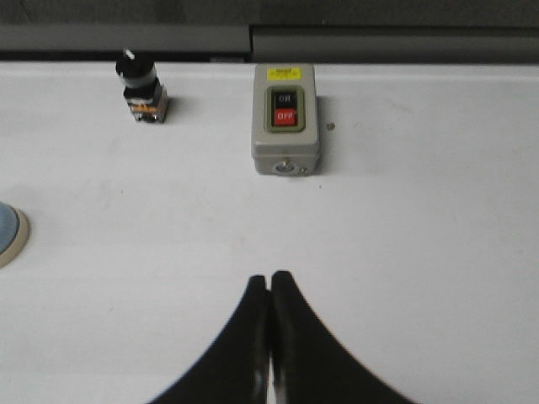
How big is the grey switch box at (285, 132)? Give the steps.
Physical size ≈ 10.5 cm
Opposite edges: (285, 65), (285, 175)
Size in pixels = 175 - 65 = 110 px
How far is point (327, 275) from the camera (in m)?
0.339
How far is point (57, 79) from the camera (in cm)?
46.0
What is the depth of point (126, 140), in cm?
41.4
